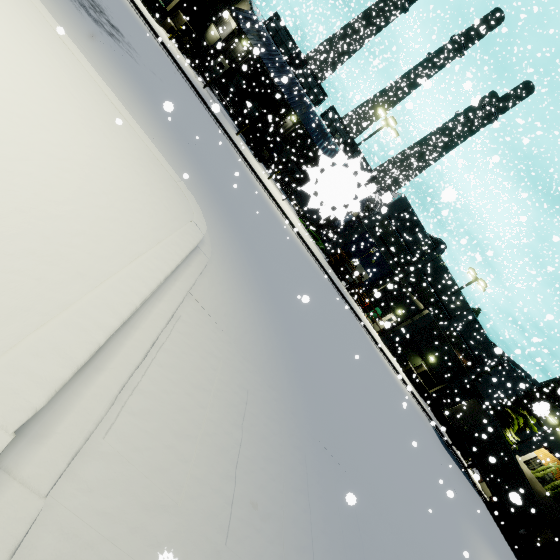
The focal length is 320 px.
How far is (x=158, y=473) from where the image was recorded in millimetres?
2538

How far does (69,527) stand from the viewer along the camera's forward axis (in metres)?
1.85

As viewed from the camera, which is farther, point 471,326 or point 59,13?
point 471,326

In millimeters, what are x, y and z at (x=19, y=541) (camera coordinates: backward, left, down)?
(-1585, 1284, 1285)

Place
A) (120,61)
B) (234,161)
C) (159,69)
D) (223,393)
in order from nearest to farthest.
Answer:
(223,393)
(120,61)
(159,69)
(234,161)

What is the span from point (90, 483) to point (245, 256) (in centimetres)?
640

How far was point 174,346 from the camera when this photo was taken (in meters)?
3.58

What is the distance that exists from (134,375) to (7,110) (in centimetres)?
280

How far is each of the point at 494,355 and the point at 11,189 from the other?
48.6 m

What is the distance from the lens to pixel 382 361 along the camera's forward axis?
74.7 feet

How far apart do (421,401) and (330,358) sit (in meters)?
23.7

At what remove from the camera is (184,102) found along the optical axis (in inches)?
545

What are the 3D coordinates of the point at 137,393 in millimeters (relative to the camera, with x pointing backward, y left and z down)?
(-2793, 1246, 986)

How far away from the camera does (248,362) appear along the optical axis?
4.94 meters

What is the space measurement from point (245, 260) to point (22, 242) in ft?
19.0

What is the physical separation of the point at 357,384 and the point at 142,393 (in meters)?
9.38

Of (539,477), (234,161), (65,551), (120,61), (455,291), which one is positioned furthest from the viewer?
(539,477)

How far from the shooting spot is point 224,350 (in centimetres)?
450

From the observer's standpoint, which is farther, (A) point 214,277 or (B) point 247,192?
(B) point 247,192

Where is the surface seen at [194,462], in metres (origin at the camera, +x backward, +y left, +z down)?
(-2.90, 0.77, 1.63)

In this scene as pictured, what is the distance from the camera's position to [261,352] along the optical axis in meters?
5.58

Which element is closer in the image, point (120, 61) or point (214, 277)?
point (214, 277)

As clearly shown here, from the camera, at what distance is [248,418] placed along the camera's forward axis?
407cm
